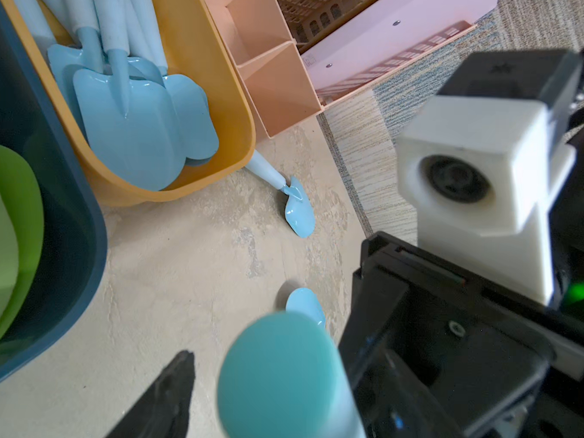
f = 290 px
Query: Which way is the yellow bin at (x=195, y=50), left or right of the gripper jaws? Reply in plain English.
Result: Going by the photo, left.
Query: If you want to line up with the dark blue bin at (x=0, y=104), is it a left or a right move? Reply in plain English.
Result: Should be left.
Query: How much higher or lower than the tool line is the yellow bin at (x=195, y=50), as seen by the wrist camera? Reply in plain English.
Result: The yellow bin at (x=195, y=50) is 83 millimetres up.
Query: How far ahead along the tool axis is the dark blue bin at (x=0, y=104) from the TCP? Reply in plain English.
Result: About 100 millimetres, forward only.
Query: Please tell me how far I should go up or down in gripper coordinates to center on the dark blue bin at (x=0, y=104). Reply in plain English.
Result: Shift 61 millimetres up.
